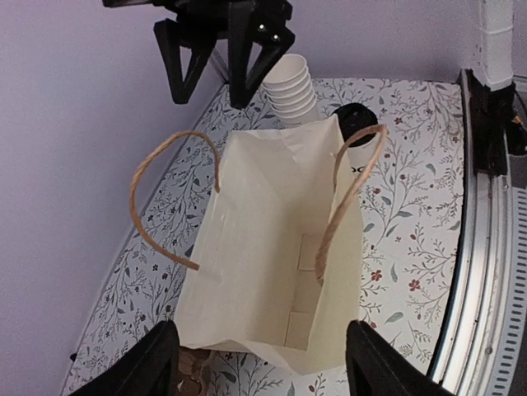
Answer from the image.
Q: Seen from the wrist camera, is moving the brown cup carrier seen at x=194, y=362 toward the black lid seen at x=356, y=117 a move to the right or to the left?
Options: left | right
A: right
Q: Up or down in the image: which way must the black lid seen at x=356, y=117 move to reach the brown cup carrier seen at x=194, y=362?
Options: down | up
A: down
